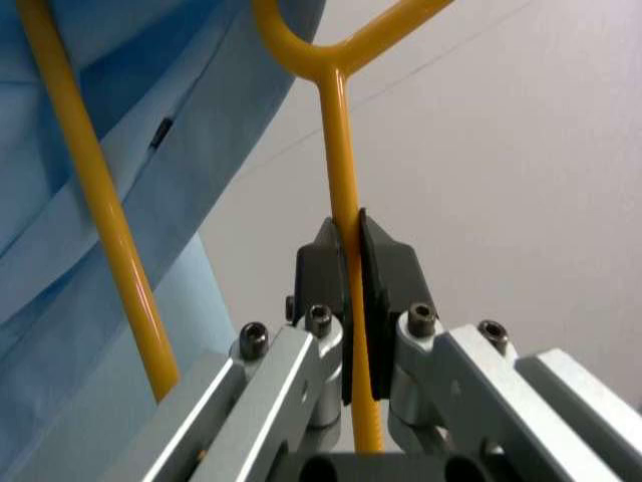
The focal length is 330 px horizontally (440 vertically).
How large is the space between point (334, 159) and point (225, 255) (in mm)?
452

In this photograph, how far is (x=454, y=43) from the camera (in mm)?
712

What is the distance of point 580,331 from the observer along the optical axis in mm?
659

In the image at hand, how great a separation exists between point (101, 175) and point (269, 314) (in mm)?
429

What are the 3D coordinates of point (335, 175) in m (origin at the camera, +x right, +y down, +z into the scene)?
(0.007, -0.021, 0.131)

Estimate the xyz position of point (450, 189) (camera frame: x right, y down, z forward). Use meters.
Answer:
(0.273, -0.083, 0.661)

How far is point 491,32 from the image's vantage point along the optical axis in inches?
28.53

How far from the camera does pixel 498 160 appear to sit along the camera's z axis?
688 mm

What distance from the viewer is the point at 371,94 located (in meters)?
0.667

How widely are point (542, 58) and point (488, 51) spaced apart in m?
0.136

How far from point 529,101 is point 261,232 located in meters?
0.631

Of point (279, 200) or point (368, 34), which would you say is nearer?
point (368, 34)

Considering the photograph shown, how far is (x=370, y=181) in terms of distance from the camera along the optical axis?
0.638 meters

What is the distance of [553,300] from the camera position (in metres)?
0.660

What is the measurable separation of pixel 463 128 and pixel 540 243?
242 millimetres

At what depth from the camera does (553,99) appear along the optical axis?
0.724 m

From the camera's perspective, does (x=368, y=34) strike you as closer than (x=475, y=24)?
Yes

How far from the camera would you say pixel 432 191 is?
0.654 metres

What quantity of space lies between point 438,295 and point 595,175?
44.1 cm

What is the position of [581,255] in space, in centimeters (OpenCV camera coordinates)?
(56.4, 1.9, 68.4)
